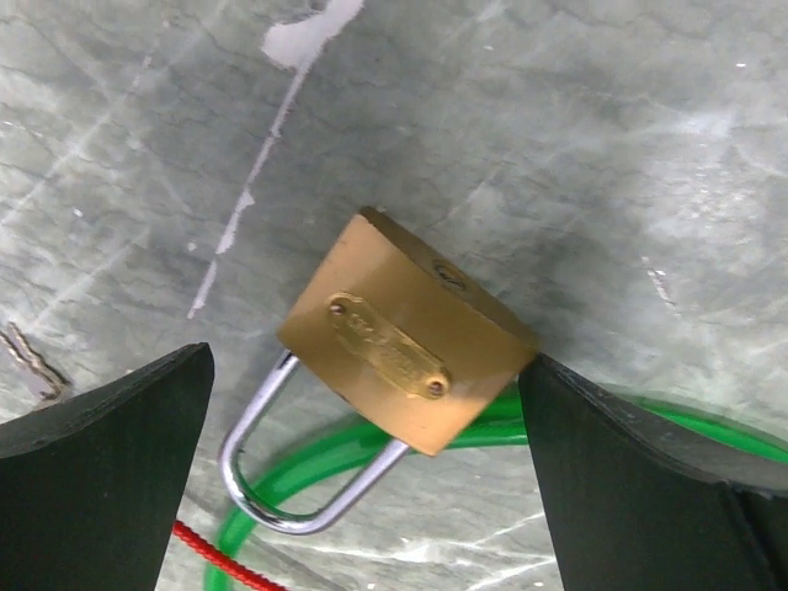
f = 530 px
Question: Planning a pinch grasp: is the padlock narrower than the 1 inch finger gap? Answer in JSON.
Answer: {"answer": false}

